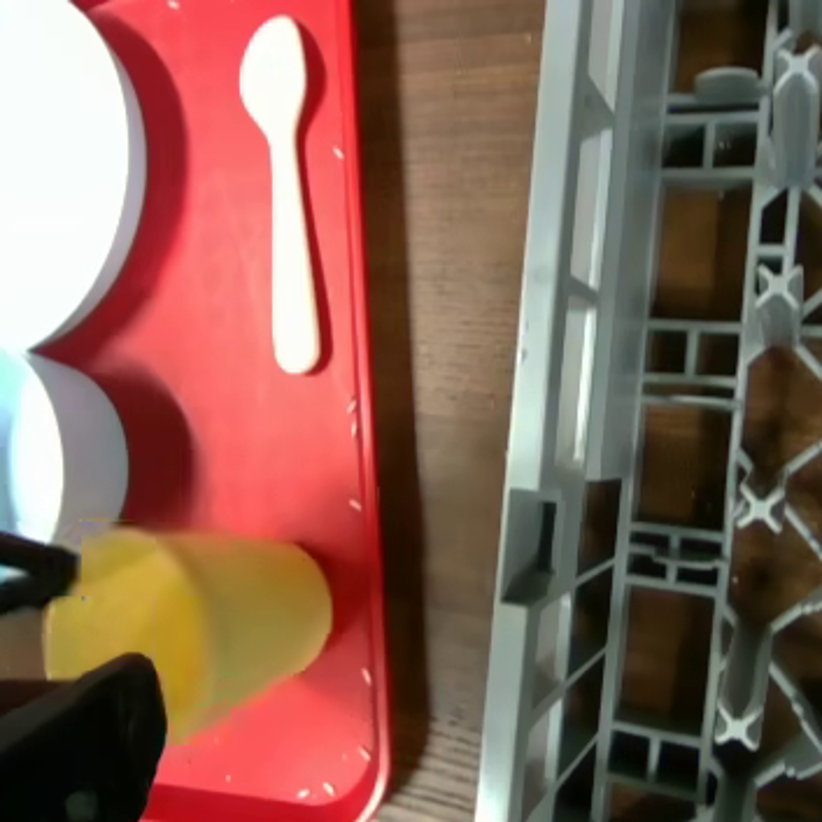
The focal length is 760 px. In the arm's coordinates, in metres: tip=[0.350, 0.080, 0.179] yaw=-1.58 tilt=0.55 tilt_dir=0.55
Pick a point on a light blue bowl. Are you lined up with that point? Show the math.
Light blue bowl: at (17, 455)
Where the gripper would land: (682, 533)
Gap right in the picture ≈ -0.336 m
Gap up in the picture ≈ 0.023 m
Picture right, in the arm's axes = (cos(yaw), sin(yaw)) = (cos(-1.58), sin(-1.58)) = (-0.009, -1.000)
Picture up, in the arm's axes = (-sin(yaw), cos(yaw)) = (1.000, -0.009)
Move = gap right × picture right + gap up × picture up = -0.336 × (-0.009, -1.000) + 0.023 × (1.000, -0.009) = (0.026, 0.336) m
Target = tip + move = (0.350, 0.080) + (0.026, 0.336) = (0.376, 0.416) m
Distance to move = √(0.026² + 0.336²) = 0.337 m
Lined up (within 0.02 m)? 0.337 ≥ 0.02, so no
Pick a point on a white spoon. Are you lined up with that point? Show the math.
White spoon: at (287, 199)
Where the gripper would land: (682, 533)
Gap right in the picture ≈ -0.169 m
Gap up in the picture ≈ 0.136 m
Picture right, in the arm's axes = (cos(yaw), sin(yaw)) = (cos(-1.58), sin(-1.58)) = (-0.009, -1.000)
Picture up, in the arm's axes = (-sin(yaw), cos(yaw)) = (1.000, -0.009)
Move = gap right × picture right + gap up × picture up = -0.169 × (-0.009, -1.000) + 0.136 × (1.000, -0.009) = (0.138, 0.168) m
Target = tip + move = (0.350, 0.080) + (0.138, 0.168) = (0.488, 0.248) m
Distance to move = √(0.138² + 0.168²) = 0.217 m
Lined up (within 0.02 m)? 0.217 ≥ 0.02, so no
